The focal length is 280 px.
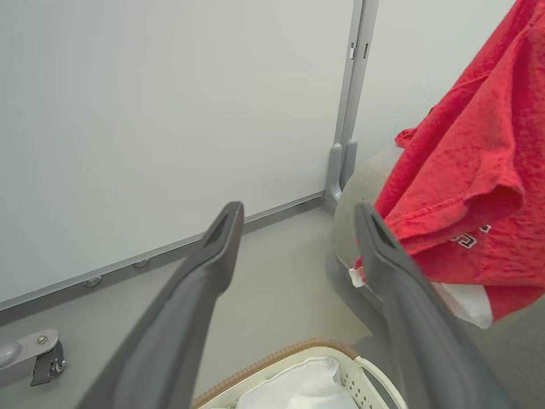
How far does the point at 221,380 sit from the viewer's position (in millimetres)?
512

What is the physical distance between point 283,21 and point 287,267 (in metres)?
0.566

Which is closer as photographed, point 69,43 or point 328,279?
point 69,43

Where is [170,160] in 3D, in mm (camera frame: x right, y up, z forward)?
(-205, 90, 570)

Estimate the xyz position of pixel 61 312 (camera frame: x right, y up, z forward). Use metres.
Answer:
(-0.456, -0.234, 0.615)

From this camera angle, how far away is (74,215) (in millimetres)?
530

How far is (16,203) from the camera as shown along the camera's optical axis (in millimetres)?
468

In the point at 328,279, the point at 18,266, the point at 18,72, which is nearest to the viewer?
the point at 18,72

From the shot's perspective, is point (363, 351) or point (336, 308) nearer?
point (363, 351)

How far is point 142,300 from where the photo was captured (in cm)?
64.1

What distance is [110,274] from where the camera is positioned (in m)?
0.700

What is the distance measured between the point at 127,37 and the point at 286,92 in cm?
32.9

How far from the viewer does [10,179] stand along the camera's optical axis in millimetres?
447

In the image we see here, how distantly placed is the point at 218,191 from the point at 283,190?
0.198 meters

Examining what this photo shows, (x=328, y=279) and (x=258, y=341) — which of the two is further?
(x=328, y=279)

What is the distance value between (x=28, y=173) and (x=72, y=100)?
5.56 inches

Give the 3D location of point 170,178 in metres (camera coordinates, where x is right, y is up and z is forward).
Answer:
(-0.212, 0.055, 0.592)

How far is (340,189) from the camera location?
2.935 feet

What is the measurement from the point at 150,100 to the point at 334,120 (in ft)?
1.539

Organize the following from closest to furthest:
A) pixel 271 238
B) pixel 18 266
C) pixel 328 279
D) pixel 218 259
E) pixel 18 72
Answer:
pixel 218 259
pixel 18 72
pixel 18 266
pixel 328 279
pixel 271 238

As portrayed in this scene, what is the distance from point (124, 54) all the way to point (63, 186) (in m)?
0.248

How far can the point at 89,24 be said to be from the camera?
39.4 centimetres

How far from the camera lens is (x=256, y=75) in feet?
1.867
